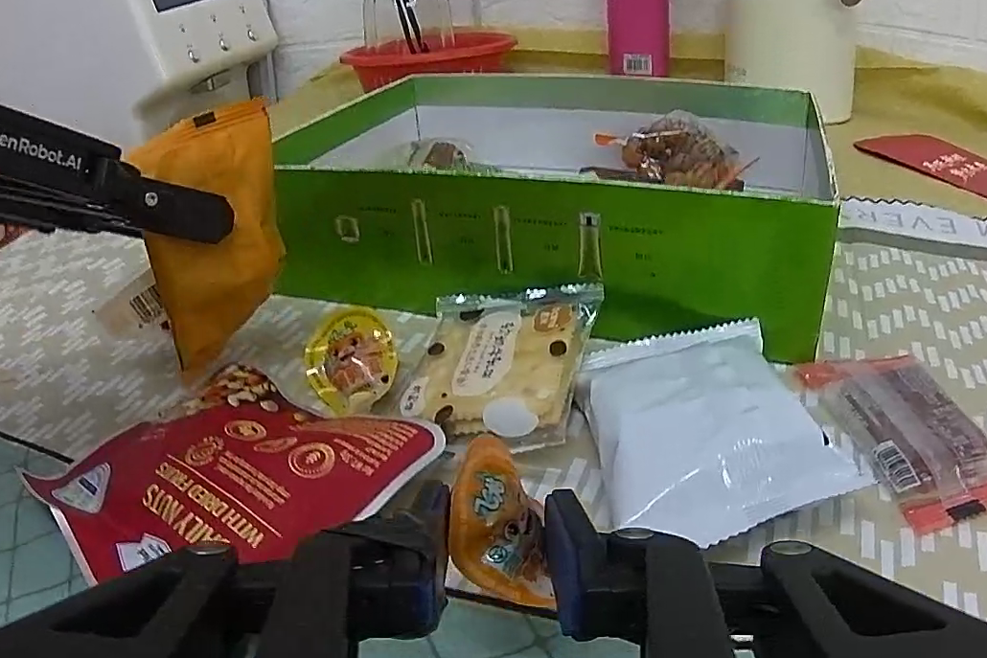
Question: Imagine someone sliding the red-ended dark snack bar over to the orange jelly cup @ [498, 517]. Right or left, in the image?
Answer: Left.

Question: The white plastic pouch @ [709, 431] stays put; if you carried the green cardboard box @ [556, 239] there, would you move it right or left across the image?
Answer: Right.

Question: If someone dragged the orange jelly cup @ [498, 517] to the green cardboard box @ [556, 239], would that drag bring the object closer to the camera or farther from it?
Answer: Farther.

Question: To reach the red flat nut pouch @ [249, 479], does the green cardboard box @ [556, 239] need to go left or right, judging by the image?
Answer: Left.

Question: Ignoring horizontal offset, is the orange jelly cup @ [498, 517] down or up from the small yellow jelly cup @ [352, 364] in the frame?
Answer: Down.

Question: Relative to the red flat nut pouch @ [249, 479], how far left/right, up/down and forward/back is the small yellow jelly cup @ [352, 364], using the camera's directions? No need to be exact.
Answer: 2 centimeters to the right, 3 centimeters up, 6 centimeters forward.

